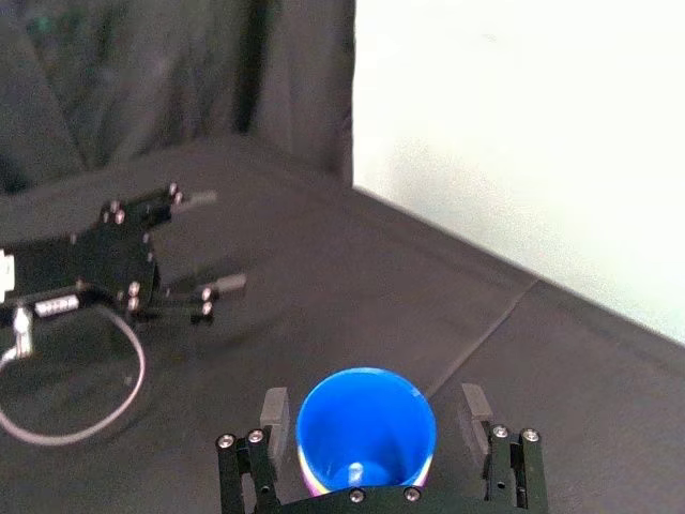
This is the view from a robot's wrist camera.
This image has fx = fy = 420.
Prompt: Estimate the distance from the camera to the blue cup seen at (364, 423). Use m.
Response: 0.25

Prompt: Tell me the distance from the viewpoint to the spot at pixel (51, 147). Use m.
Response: 0.60

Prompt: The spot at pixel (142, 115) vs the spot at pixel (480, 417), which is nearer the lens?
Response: spot at pixel (480, 417)

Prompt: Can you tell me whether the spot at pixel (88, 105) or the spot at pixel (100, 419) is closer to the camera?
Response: spot at pixel (100, 419)

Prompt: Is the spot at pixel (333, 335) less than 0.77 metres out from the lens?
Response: yes

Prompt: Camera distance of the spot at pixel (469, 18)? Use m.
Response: 0.65

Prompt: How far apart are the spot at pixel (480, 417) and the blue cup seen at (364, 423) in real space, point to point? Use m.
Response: 0.10

